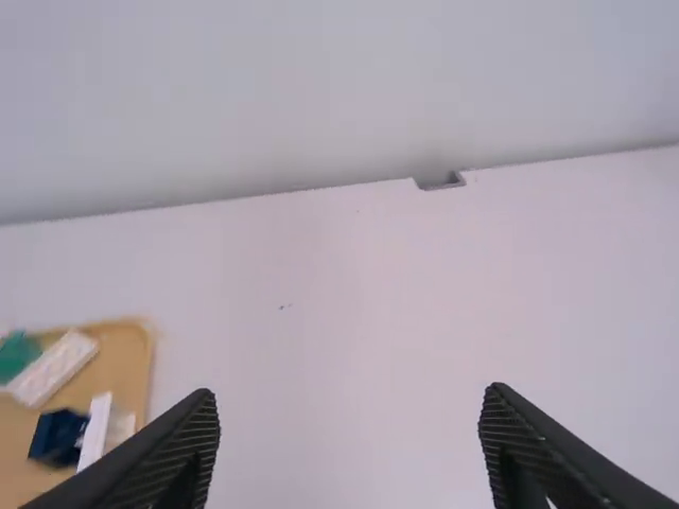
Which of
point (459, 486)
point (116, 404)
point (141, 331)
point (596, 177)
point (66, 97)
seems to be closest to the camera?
point (459, 486)

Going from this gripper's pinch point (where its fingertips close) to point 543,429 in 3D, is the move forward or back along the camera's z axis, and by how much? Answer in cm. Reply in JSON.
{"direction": "back", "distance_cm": 2.6}

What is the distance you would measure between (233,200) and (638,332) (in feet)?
1.505

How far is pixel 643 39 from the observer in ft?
1.677

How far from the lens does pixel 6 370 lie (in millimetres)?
335

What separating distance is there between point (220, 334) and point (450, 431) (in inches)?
8.52

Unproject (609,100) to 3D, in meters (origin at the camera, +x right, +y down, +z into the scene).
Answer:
(0.358, -0.217, 0.563)

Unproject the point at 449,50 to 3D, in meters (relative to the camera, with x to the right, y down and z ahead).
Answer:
(0.114, -0.237, 0.468)

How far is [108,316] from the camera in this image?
39.1 cm

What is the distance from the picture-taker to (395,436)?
32.1 cm

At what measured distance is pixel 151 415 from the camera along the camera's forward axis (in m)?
0.328

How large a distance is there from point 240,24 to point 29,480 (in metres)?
0.424

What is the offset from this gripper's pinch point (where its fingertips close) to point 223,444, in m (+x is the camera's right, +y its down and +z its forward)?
(-0.096, 0.108, 0.219)

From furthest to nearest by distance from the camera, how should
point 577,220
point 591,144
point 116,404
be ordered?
point 591,144
point 577,220
point 116,404

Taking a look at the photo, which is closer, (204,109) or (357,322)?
(357,322)

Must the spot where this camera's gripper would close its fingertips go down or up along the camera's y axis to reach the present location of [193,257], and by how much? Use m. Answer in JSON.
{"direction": "up", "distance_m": 0.036}

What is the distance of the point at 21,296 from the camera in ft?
1.328

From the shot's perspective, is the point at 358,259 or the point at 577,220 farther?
the point at 577,220

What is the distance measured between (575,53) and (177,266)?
0.532 m

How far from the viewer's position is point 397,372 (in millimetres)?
359

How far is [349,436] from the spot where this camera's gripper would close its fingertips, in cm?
24.8

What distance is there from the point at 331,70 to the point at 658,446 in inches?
18.16

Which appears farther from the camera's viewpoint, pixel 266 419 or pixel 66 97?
pixel 66 97

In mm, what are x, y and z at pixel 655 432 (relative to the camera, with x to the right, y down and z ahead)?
(245, 139, 328)

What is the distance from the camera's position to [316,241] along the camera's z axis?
0.468 metres

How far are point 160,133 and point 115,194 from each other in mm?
105

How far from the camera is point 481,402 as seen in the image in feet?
1.119
